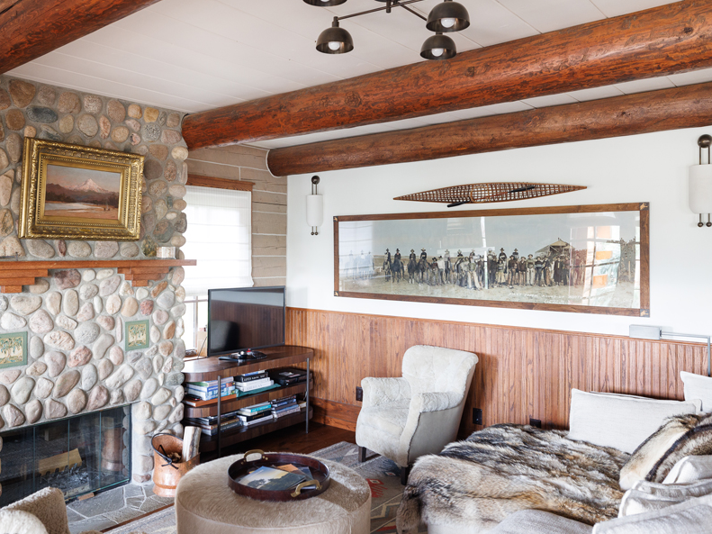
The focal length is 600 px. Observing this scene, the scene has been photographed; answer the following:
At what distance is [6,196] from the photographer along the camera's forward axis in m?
3.10

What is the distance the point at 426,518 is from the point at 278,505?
2.90 feet

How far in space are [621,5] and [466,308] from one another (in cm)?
258

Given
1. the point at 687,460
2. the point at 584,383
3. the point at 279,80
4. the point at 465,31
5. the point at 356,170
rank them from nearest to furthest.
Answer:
the point at 687,460 < the point at 465,31 < the point at 279,80 < the point at 584,383 < the point at 356,170

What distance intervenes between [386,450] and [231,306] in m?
1.68

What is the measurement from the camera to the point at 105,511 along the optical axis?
3.33m

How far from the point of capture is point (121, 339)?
12.0 ft

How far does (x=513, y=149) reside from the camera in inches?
173

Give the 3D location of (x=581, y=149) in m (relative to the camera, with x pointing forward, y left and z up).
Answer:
(4.15, -1.47, 0.76)

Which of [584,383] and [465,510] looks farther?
[584,383]

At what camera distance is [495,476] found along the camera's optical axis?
299cm

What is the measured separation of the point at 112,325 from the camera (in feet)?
11.8

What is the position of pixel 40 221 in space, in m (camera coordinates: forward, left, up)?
(3.20, 1.76, 0.25)

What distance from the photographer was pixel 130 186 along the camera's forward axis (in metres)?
3.65

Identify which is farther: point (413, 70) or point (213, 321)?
point (213, 321)

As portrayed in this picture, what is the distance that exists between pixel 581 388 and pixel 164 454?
276 centimetres

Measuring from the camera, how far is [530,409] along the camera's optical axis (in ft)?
14.1

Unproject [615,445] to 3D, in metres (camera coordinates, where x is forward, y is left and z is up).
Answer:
(3.49, -1.45, -1.01)

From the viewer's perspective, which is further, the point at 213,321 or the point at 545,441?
the point at 213,321

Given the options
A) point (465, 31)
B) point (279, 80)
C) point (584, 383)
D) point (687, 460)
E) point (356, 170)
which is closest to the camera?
point (687, 460)

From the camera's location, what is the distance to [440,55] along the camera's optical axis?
2258 millimetres

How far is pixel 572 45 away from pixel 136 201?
8.39 ft

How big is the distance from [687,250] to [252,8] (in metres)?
2.93
